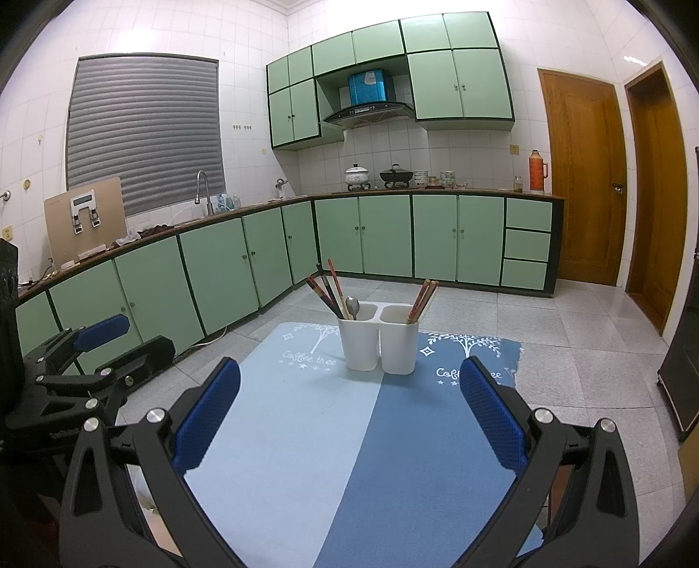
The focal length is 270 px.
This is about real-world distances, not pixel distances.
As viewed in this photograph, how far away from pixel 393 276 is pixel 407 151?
1224 mm

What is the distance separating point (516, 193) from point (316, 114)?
1873 millimetres

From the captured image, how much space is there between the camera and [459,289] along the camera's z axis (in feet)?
6.699

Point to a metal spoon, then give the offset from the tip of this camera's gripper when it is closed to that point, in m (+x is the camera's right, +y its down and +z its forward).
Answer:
(351, 306), offset (0.003, 0.003, 0.406)

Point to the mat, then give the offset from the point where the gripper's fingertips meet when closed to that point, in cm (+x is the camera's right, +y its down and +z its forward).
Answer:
(349, 437), offset (-0.2, 20.0, 24.4)

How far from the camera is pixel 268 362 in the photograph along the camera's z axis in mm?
572

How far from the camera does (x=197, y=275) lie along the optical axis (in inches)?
57.97

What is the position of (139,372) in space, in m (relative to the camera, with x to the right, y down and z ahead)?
(-0.108, 0.044, 0.101)

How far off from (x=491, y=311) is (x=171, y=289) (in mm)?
2064

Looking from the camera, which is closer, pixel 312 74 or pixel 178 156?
pixel 178 156

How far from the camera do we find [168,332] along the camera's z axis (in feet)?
4.339

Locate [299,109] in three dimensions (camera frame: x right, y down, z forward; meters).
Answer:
(-0.493, -1.733, 2.194)

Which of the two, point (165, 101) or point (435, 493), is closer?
point (435, 493)

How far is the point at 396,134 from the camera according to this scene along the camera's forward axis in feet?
7.546

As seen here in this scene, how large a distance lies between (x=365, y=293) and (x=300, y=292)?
1.879 feet

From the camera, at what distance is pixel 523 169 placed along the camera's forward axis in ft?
6.110

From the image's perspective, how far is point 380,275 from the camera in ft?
7.844

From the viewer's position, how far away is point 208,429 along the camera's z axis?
79mm

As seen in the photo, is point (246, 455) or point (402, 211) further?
point (402, 211)
